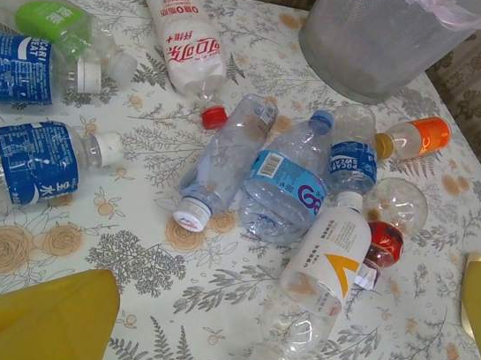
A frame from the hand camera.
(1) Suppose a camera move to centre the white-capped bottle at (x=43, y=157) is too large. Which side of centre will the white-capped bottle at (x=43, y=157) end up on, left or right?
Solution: Right
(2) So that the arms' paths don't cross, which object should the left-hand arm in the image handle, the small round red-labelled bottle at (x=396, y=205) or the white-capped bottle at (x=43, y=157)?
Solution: The white-capped bottle
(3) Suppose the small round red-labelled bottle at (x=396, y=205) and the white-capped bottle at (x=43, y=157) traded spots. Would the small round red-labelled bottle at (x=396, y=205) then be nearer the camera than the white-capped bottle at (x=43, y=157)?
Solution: Yes
